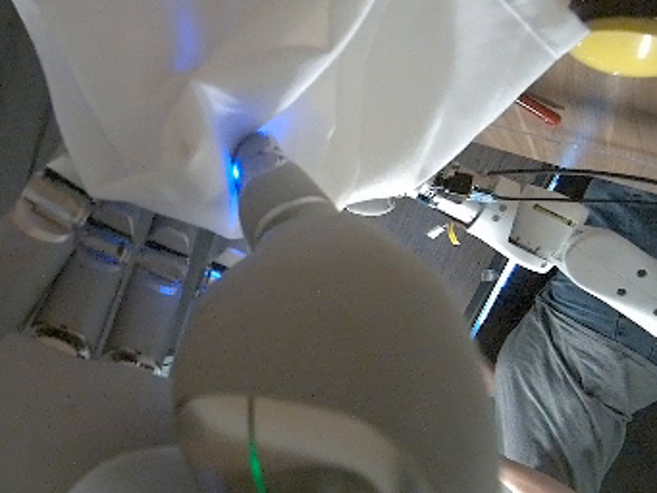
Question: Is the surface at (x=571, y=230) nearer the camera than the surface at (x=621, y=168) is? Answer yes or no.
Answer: yes

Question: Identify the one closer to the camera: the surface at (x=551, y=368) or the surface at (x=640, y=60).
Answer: the surface at (x=640, y=60)

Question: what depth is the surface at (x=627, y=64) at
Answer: 14.6 inches

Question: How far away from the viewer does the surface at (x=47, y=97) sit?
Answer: 26.5 inches

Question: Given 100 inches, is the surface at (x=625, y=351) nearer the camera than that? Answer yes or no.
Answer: yes

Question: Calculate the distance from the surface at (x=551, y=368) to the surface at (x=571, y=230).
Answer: 44.4 inches

